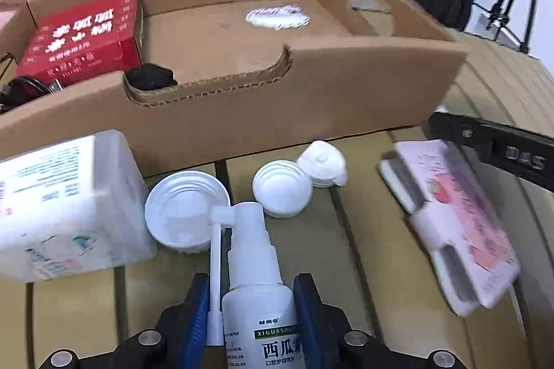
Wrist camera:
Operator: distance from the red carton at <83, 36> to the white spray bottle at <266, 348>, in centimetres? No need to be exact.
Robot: About 24 cm.
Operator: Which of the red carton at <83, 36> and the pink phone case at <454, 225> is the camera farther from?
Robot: The red carton.
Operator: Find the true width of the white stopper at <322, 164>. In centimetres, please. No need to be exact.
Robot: About 3 cm.
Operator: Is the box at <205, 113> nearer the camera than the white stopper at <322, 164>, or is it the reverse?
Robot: The box.
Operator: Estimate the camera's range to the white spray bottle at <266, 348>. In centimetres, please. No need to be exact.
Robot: About 9 cm.
